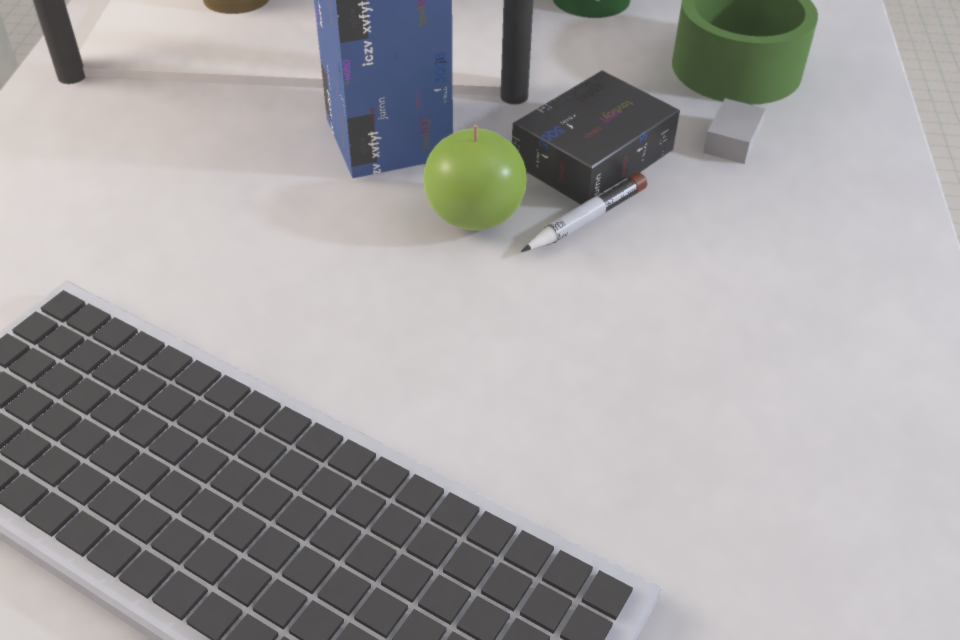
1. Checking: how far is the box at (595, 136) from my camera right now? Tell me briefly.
The depth of the box at (595, 136) is 641 mm.
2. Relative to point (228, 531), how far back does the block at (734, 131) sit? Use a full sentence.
Relative to point (228, 531), the block at (734, 131) is further back by 215 mm.
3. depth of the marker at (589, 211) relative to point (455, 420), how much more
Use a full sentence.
The depth gap between point (455, 420) and the farther marker at (589, 211) is 100 mm.
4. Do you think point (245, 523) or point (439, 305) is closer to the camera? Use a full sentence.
The nearer to the camera, of point (245, 523) and point (439, 305), is point (245, 523).
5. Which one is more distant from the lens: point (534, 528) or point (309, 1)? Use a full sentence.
Measured from the camera, the farther of point (534, 528) and point (309, 1) is point (309, 1).
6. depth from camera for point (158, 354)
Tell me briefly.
The camera sees point (158, 354) at a depth of 531 mm.
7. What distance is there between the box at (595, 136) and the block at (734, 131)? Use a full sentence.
Measured point to point, the box at (595, 136) and the block at (734, 131) are 99 mm apart.
